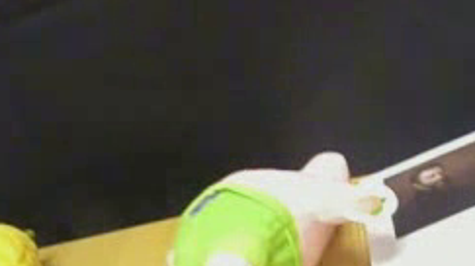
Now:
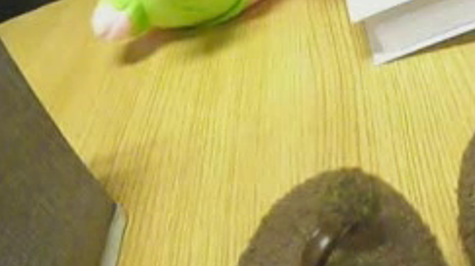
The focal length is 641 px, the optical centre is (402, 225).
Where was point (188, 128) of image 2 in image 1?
out of view
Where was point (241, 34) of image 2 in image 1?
out of view
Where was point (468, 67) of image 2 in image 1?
out of view
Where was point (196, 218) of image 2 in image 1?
out of view
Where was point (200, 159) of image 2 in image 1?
out of view
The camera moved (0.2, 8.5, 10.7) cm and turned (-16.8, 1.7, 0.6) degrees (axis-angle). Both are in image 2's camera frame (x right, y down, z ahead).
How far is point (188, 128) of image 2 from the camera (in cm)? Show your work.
In image 1: out of view, so can't triangulate
Depth: about 36.0 cm
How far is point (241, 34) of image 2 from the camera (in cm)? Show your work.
In image 1: out of view, so can't triangulate
Depth: about 43.7 cm
